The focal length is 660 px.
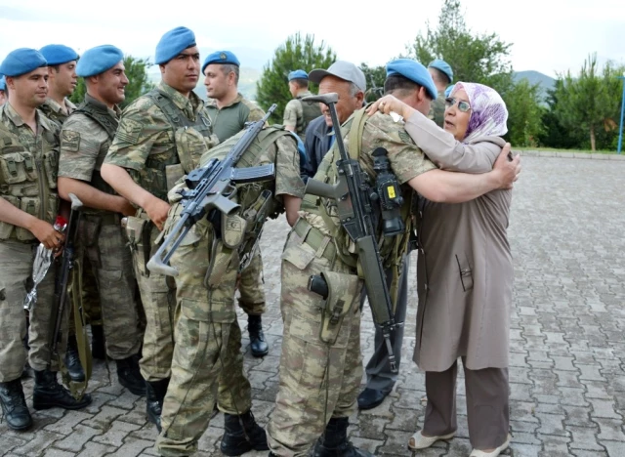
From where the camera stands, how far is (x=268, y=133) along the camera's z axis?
308 centimetres

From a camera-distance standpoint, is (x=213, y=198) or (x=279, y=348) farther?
(x=279, y=348)

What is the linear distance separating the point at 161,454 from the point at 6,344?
1344mm

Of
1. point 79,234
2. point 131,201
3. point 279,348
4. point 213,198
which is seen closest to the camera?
point 213,198

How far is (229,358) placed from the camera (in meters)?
3.23

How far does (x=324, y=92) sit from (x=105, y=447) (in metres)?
2.20

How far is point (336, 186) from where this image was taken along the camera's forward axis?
8.87 feet

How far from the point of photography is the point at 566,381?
431 cm

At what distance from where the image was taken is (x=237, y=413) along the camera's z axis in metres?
3.34

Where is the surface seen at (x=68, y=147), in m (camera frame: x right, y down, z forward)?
(-1.42, -0.47, 3.84)

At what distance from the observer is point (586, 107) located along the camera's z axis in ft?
84.9

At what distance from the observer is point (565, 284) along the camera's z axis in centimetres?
665

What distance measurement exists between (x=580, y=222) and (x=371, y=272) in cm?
802

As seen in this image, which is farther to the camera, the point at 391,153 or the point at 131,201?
the point at 131,201

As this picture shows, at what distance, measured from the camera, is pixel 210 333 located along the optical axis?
115 inches

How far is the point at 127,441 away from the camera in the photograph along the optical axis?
11.6ft

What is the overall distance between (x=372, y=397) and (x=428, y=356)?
0.88 meters

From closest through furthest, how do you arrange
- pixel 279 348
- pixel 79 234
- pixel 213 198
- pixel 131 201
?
1. pixel 213 198
2. pixel 131 201
3. pixel 79 234
4. pixel 279 348

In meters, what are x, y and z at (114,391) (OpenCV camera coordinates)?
(-1.25, 1.03, 4.17)

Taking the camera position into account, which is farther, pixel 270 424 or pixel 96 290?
pixel 96 290

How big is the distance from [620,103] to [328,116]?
24.9 meters

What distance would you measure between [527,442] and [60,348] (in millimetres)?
2694

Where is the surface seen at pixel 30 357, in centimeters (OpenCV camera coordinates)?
(-167, 77, 391)
